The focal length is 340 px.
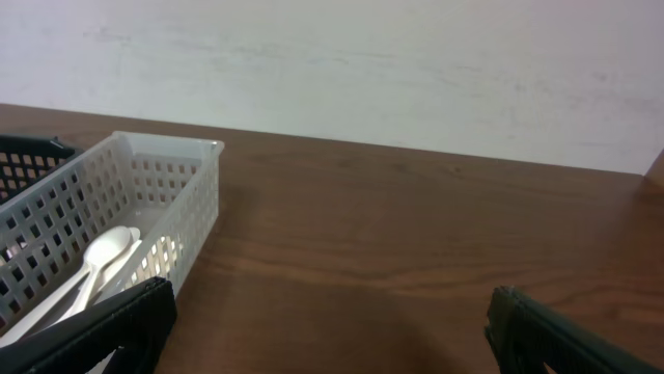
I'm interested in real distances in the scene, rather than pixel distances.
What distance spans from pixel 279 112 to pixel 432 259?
0.362 meters

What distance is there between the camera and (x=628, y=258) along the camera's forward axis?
0.396 meters

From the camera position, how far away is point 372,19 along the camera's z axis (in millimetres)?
503

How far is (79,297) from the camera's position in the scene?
26.3 cm

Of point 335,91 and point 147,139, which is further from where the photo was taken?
point 335,91

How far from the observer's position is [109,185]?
1.152ft

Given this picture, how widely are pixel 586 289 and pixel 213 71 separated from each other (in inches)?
23.12

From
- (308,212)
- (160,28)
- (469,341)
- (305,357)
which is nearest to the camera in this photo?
(305,357)

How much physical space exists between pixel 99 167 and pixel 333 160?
12.62 inches

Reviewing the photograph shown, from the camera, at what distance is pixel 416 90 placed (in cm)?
55.5

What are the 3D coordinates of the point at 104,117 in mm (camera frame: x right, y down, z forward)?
(-412, -124, 612)

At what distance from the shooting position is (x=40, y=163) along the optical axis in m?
0.345

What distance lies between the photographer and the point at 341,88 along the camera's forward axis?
21.97 inches

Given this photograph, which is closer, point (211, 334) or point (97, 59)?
point (211, 334)

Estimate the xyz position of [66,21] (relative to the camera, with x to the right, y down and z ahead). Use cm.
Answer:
(-41.9, -26.2, 53.3)

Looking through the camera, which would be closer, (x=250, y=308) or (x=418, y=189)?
(x=250, y=308)

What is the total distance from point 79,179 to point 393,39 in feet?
1.465

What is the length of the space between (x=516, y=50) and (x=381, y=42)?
0.209 m

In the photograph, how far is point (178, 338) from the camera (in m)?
0.265

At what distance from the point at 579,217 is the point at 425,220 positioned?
0.229 m

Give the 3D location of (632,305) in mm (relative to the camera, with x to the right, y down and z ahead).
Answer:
(302, 120, 333)

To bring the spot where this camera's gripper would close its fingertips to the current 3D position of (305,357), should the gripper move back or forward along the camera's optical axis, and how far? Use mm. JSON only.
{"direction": "forward", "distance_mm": 165}

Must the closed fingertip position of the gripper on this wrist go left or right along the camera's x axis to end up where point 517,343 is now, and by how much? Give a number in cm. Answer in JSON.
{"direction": "right", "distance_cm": 4.7}

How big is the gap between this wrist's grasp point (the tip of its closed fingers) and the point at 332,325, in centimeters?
21.0

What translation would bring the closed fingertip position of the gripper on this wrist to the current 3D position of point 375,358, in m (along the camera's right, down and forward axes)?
(0.037, 0.101, 0.169)

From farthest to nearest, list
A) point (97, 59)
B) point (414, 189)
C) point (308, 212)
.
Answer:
point (97, 59), point (414, 189), point (308, 212)

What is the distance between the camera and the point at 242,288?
31.2 cm
